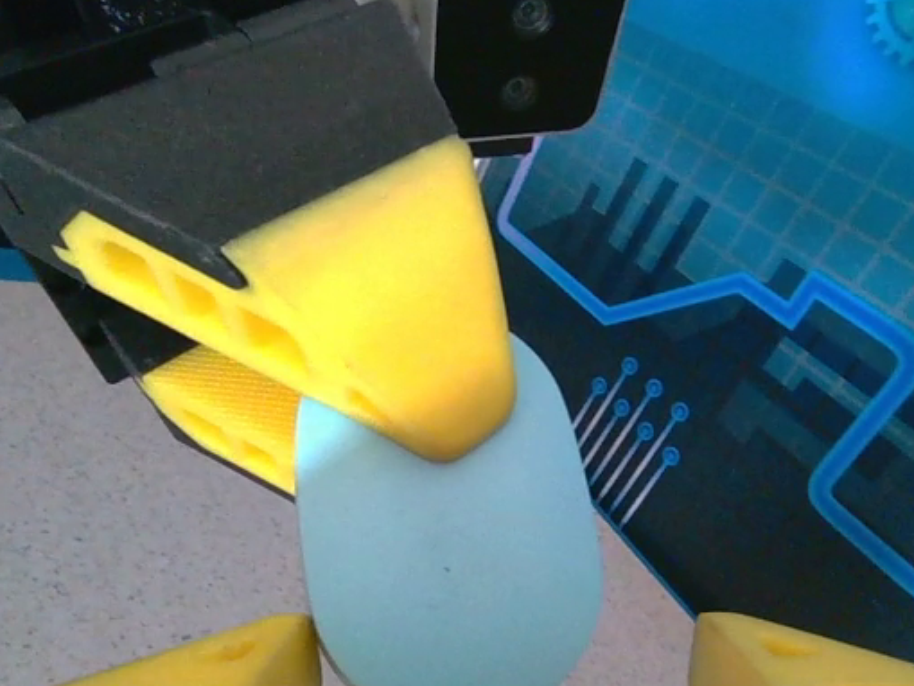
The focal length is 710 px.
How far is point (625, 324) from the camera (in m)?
0.713
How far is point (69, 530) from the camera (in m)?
0.429
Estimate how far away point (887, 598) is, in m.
0.528
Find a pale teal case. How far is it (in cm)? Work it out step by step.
Position in the image: (448, 561)
Opposite edges: (306, 585), (591, 504)
Apparent size = √((591 − 306)² + (585 − 504)²) = 296 px
Real size ≈ 3.9 cm
Depth = focal length × real size / apparent size = 710 × 3.9 / 296 = 9.4 cm
